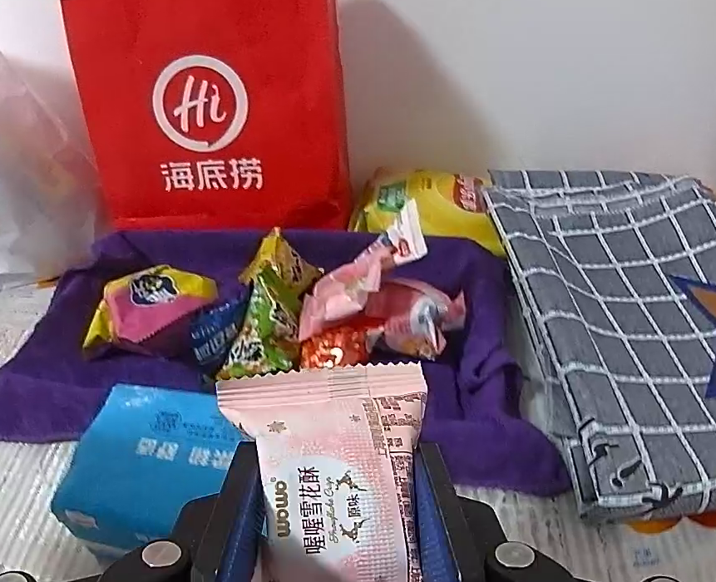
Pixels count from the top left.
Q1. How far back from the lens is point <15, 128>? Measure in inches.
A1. The camera sees point <15, 128> at a depth of 15.0 inches.

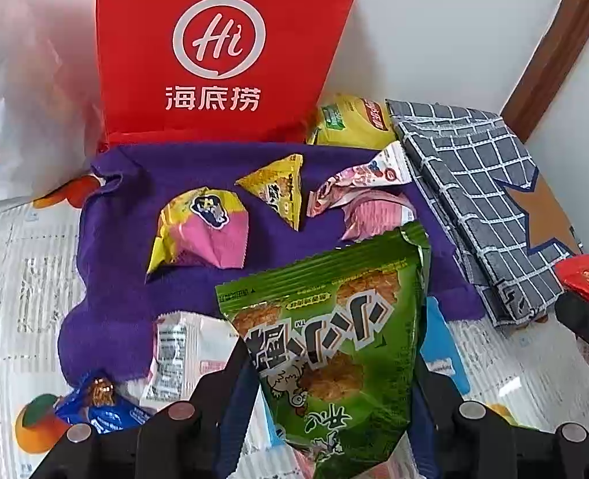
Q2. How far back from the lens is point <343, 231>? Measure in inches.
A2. The camera sees point <343, 231> at a depth of 14.3 inches.

